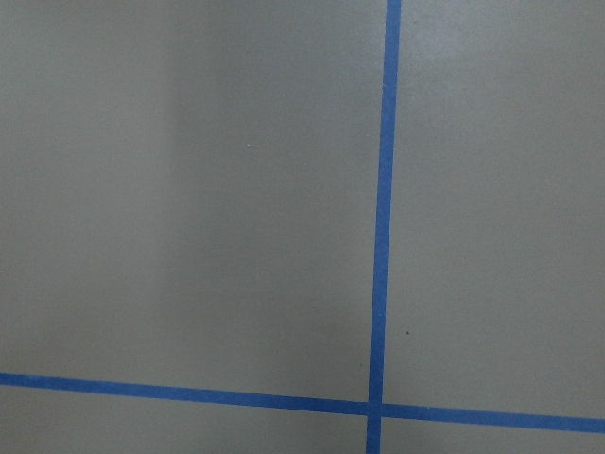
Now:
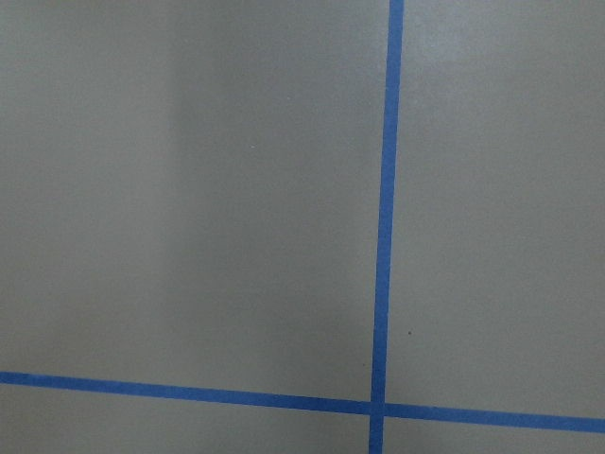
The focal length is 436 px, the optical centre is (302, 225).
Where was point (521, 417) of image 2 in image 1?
[520, 417]
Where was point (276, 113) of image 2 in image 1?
[272, 110]
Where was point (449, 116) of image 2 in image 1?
[447, 114]
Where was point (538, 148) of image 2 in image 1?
[537, 146]
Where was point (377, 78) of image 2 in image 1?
[374, 75]
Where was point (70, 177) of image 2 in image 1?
[63, 175]
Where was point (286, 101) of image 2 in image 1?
[282, 98]
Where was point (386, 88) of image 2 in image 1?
[383, 85]
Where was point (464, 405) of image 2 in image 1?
[462, 405]
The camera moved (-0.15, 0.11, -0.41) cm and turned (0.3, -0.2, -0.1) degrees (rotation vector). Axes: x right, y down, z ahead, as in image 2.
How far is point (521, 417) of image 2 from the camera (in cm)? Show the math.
Same point in image 1: (520, 417)
Lens distortion: small
Corrected for the turn = (520, 417) rotated by (-0.3, 0.2, 0.1) degrees = (522, 420)
Shift in y = 420 - 417 = 3 px, too small to triangulate
Depth ≈ 31.1 cm
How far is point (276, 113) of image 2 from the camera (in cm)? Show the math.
Same point in image 1: (272, 110)
Lens distortion: small
Corrected for the turn = (272, 110) rotated by (-0.3, 0.2, 0.1) degrees = (274, 112)
Shift in x = 274 - 276 = -2 px, too small to triangulate
Depth ≈ 32.9 cm
